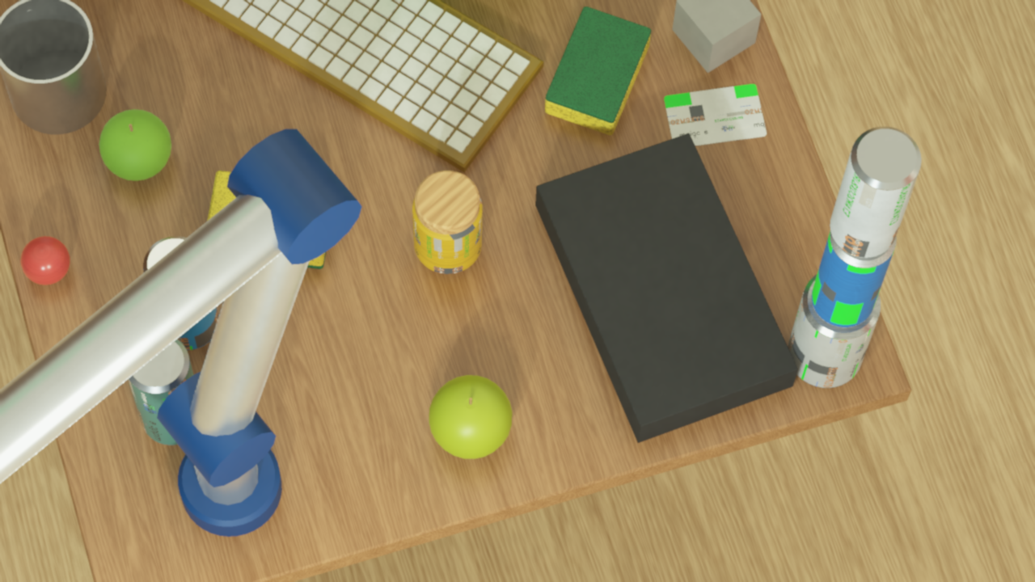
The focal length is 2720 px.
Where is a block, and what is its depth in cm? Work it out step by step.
Position in the image: (716, 28)
Edge pixels: (678, 36), (756, 36)
Size in the image = 756 - 678 = 78 px
True size ≈ 7.2 cm
Distance = focal length · true size / size in the image = 2720 · 7.2 / 78 = 251.1 cm
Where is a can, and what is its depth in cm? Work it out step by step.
Position in the image: (848, 284)
Edge pixels: (819, 267), (881, 285)
Size in the image = √((881 - 819)² + (285 - 267)²) = 65 px
True size ≈ 5.2 cm
Distance = focal length · true size / size in the image = 2720 · 5.2 / 65 = 217.6 cm
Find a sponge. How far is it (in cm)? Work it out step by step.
Position in the image: (597, 70)
Edge pixels: (575, 123), (619, 18)
Size in the image = √((619 - 575)² + (123 - 18)²) = 114 px
True size ≈ 10.7 cm
Distance = focal length · true size / size in the image = 2720 · 10.7 / 114 = 255.3 cm
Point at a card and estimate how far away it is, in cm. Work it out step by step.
Position in the image: (716, 115)
Edge pixels: (669, 122), (761, 109)
Size in the image = √((761 - 669)² + (122 - 109)²) = 93 px
True size ≈ 8.5 cm
Distance = focal length · true size / size in the image = 2720 · 8.5 / 93 = 248.6 cm
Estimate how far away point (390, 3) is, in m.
2.50
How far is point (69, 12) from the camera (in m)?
2.42
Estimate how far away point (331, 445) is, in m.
2.35
